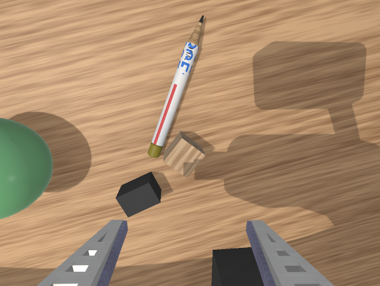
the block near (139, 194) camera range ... 17.0 centimetres
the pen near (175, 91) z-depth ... 16.2 centimetres
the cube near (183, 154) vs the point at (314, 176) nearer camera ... The cube near (183, 154)
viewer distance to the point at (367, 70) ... 18.1 centimetres
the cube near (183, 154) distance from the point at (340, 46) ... 15.2 centimetres
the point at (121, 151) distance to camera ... 18.1 centimetres
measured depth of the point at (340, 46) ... 17.3 centimetres
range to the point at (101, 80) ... 16.4 centimetres
